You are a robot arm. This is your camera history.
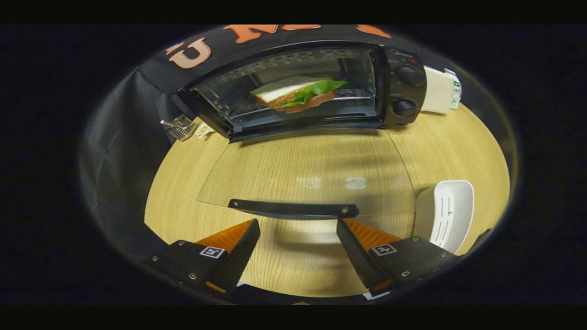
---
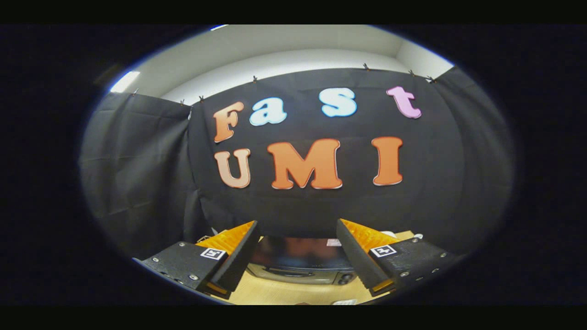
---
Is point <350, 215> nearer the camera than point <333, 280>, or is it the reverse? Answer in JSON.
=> {"answer": "point <333, 280>"}
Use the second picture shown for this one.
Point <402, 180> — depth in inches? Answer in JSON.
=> {"answer_in": 23.5}
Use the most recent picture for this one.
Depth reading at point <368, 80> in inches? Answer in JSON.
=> {"answer_in": 23.6}
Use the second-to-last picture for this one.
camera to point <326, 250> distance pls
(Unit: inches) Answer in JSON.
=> {"answer_in": 6.5}
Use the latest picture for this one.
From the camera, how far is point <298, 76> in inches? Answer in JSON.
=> {"answer_in": 27.6}
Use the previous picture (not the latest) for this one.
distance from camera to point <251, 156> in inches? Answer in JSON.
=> {"answer_in": 11.9}
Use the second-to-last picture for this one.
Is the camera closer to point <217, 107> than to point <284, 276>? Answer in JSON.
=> {"answer": false}
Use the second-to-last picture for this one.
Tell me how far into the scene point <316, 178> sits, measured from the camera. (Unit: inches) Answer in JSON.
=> {"answer_in": 8.9}
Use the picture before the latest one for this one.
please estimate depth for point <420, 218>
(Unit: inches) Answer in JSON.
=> {"answer_in": 5.3}
